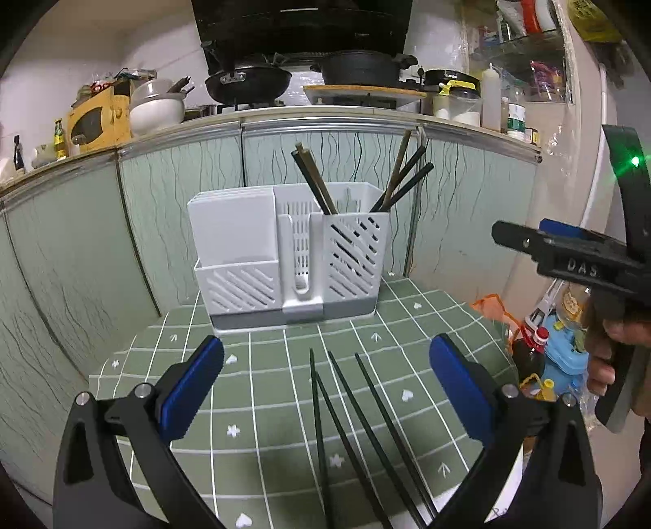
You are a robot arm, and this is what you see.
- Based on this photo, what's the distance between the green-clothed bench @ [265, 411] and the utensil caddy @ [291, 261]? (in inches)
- 6.9 in
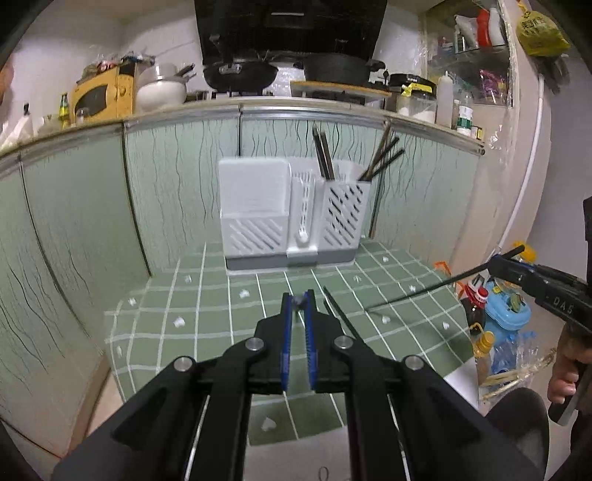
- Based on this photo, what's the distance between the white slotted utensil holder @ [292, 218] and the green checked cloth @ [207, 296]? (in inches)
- 7.1 in
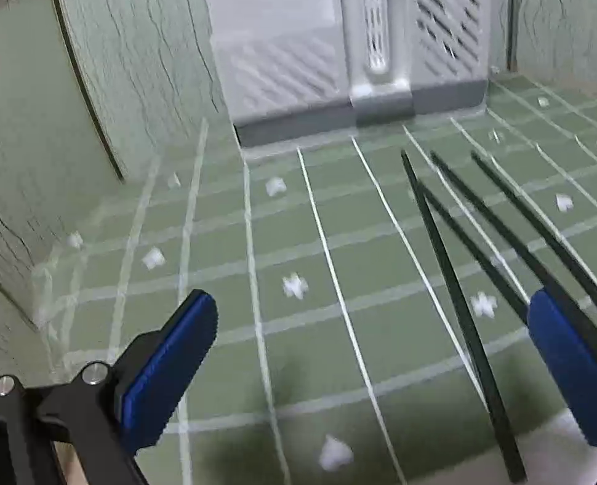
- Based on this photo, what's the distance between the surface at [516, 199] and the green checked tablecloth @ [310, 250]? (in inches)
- 5.8 in
